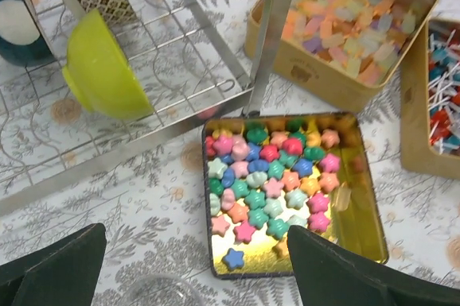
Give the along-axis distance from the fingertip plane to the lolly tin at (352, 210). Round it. about 13 centimeters
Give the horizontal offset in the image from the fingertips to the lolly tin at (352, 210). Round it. 17 centimeters to the right
